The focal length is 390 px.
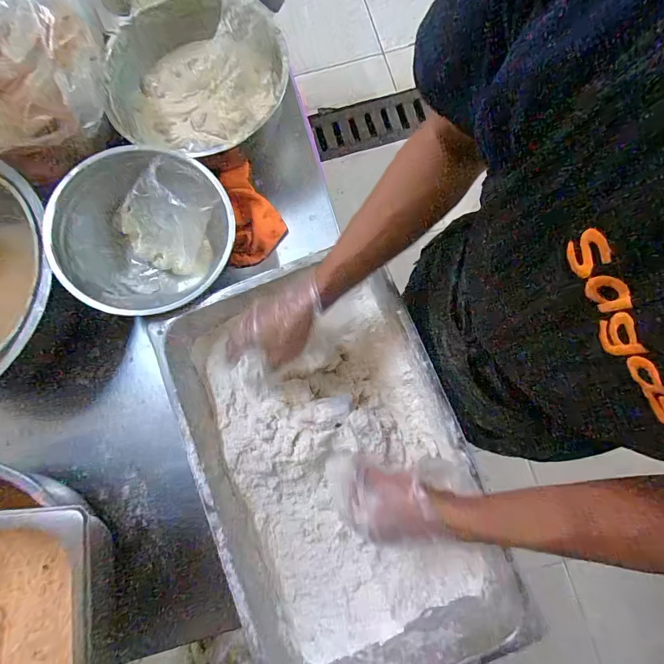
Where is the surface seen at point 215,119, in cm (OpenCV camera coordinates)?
(-18.1, -33.1, 61.0)

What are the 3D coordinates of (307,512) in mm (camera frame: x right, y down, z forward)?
(-34, 257, 557)

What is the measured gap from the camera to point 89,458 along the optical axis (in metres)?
0.582

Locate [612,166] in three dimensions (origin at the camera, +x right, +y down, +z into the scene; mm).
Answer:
(224, -132, 313)

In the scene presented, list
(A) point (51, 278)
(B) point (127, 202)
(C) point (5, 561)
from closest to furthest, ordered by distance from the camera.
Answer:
1. (C) point (5, 561)
2. (A) point (51, 278)
3. (B) point (127, 202)

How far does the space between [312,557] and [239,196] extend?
0.547m

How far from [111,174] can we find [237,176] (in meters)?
0.176

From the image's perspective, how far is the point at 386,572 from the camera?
0.543 meters

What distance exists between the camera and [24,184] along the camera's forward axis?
0.514m

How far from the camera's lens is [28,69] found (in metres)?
0.460

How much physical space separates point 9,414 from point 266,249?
17.75 inches

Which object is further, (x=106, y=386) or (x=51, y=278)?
(x=106, y=386)

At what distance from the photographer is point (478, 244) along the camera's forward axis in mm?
377

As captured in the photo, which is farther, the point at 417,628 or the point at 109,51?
the point at 109,51

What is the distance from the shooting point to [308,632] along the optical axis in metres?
0.522

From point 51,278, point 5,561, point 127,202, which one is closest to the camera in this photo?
point 5,561

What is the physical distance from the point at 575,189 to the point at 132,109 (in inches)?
24.96

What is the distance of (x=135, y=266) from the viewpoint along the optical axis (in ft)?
1.976

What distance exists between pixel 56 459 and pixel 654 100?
786 mm

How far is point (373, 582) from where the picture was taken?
541 mm

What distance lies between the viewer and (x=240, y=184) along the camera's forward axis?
24.46 inches

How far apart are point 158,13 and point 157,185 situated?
288 millimetres
